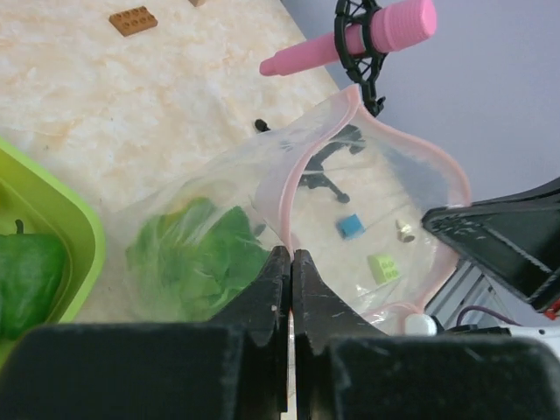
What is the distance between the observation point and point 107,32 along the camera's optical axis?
0.532m

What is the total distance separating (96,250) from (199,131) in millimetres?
266

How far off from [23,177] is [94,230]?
8.0cm

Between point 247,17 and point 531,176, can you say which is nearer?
point 531,176

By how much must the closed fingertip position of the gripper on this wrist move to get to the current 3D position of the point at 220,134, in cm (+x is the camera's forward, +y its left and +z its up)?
(41.3, 9.3, 13.1)

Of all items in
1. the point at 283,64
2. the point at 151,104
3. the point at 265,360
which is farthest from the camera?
the point at 151,104

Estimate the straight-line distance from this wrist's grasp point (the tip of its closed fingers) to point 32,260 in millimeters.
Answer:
261

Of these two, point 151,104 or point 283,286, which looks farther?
point 151,104

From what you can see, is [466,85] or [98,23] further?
[466,85]

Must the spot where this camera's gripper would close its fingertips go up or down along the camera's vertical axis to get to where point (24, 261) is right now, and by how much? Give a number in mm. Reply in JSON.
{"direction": "down", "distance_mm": 22}

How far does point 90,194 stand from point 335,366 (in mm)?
451

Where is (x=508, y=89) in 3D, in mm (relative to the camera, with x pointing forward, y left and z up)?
(617, -383, 201)

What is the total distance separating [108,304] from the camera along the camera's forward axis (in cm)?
39.0

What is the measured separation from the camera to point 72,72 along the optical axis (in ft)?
1.569

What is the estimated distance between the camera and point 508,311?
2.475ft

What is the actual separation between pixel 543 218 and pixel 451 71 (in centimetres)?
53.4

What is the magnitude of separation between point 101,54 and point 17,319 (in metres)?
0.365

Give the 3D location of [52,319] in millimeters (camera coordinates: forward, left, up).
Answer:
(316, 188, -91)

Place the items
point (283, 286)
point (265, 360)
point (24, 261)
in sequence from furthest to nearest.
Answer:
point (24, 261)
point (283, 286)
point (265, 360)

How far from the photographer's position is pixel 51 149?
0.426 m

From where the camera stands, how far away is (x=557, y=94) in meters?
0.573

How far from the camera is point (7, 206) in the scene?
36.4 cm

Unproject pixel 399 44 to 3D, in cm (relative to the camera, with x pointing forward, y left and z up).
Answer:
(37.6, -12.1, 16.7)

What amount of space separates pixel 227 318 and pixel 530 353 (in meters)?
0.060

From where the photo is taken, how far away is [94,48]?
1.673ft

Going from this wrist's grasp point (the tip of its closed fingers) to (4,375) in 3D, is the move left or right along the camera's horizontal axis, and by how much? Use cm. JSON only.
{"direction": "left", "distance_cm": 2.8}

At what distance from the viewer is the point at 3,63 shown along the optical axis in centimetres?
43.8
